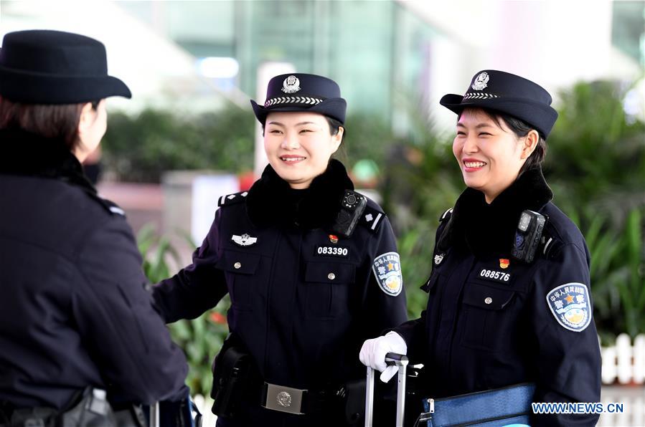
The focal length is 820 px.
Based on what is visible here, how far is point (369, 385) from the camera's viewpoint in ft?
7.78

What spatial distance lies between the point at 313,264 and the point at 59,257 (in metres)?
1.01

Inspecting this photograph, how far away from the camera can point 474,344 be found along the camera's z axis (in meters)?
2.28

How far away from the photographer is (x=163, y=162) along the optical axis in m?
15.5

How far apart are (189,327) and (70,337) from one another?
109 inches

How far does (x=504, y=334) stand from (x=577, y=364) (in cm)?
21

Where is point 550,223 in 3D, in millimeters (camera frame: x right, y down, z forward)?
(621, 28, 2244)

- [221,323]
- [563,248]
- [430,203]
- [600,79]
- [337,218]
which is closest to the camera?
[563,248]

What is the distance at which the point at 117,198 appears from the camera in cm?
1337

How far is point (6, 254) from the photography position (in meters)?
1.82

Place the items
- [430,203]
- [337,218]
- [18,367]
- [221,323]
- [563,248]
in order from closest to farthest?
1. [18,367]
2. [563,248]
3. [337,218]
4. [221,323]
5. [430,203]

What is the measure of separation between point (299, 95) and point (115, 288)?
104 centimetres

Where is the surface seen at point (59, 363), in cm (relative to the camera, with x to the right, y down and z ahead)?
(-58, 33, 184)

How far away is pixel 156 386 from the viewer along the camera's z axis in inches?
76.6

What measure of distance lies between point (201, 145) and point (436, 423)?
13.7m

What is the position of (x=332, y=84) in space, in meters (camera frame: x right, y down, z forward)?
(0.03, -0.43, 2.75)

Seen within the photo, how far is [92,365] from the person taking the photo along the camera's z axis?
191 centimetres

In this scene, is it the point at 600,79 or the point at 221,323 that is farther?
the point at 600,79

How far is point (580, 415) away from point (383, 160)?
6743mm

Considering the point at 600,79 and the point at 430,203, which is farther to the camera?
the point at 600,79

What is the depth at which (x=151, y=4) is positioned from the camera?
16250 mm

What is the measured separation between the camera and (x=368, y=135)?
634 inches

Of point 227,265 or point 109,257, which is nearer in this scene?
point 109,257
